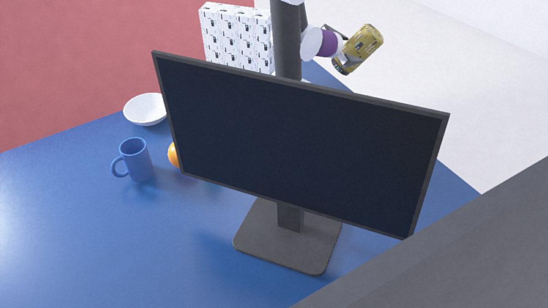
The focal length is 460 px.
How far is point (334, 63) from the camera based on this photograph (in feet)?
4.545

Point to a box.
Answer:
(237,36)

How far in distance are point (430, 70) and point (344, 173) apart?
218.8 centimetres

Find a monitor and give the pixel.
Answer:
(299, 156)

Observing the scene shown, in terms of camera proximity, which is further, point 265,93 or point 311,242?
point 311,242

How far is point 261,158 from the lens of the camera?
0.897 metres

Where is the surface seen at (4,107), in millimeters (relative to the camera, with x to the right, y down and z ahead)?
(-915, -159, 1547)

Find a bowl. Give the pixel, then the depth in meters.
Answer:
(145,109), 1.384 meters

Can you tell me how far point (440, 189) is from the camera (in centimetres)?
112.7

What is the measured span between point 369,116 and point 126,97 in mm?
1284

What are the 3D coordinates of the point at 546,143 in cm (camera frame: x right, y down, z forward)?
(137.2, -5.1, 229.3)

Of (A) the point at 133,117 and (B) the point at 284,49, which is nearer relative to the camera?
(B) the point at 284,49

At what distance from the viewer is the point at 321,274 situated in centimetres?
95.9

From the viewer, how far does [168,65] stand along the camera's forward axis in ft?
2.706

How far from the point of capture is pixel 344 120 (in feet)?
2.460

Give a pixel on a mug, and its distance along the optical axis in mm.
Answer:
[134, 162], 1129 mm

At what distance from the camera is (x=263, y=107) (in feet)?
2.633

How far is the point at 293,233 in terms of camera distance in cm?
103.4

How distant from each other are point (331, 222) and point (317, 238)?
0.055 m

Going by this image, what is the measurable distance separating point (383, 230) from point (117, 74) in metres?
1.213

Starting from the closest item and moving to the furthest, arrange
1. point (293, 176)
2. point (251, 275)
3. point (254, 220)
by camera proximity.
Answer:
point (293, 176) → point (251, 275) → point (254, 220)
